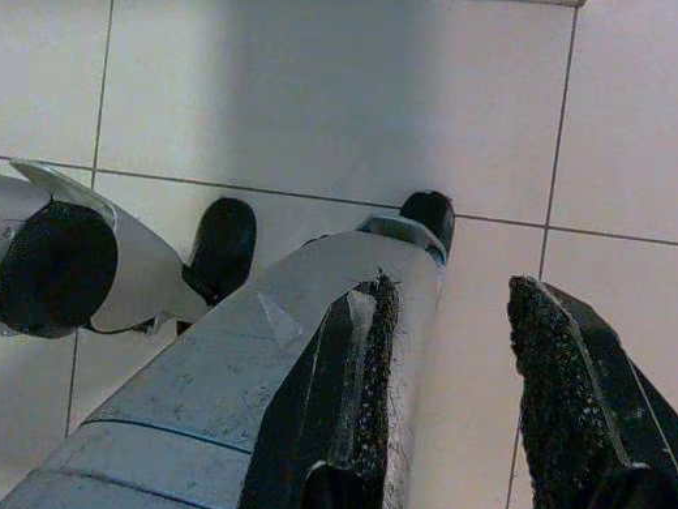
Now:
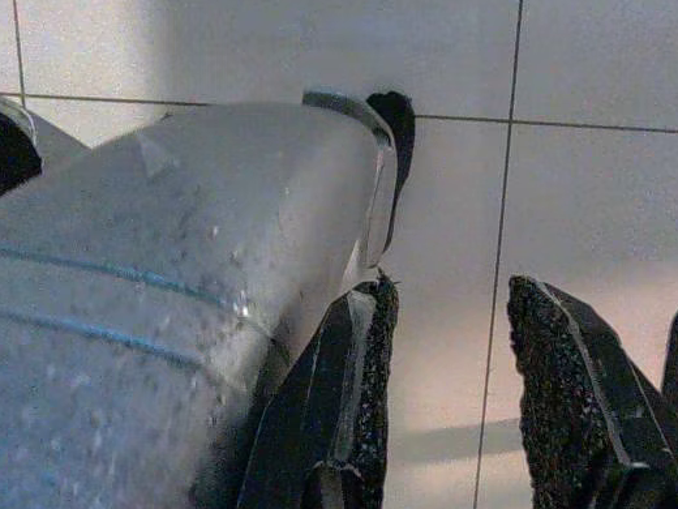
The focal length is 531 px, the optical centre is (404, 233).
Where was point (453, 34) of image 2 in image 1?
[495, 142]
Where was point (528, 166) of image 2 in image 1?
[561, 270]
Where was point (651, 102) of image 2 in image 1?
out of view
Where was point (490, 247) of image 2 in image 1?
hidden
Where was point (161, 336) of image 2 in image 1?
hidden
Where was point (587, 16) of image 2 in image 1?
[623, 135]
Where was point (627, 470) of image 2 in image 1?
on the gripper
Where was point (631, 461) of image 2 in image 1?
on the gripper
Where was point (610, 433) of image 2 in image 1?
on the gripper
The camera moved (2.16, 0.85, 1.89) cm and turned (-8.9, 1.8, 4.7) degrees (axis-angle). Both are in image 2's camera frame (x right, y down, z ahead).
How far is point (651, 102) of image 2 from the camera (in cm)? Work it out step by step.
Same point in image 1: out of view, so can't triangulate
Depth by eye ≈ 59.6 cm
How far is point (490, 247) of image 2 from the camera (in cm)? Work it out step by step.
Same point in image 1: hidden, so can't triangulate
Depth by eye ≈ 63.1 cm
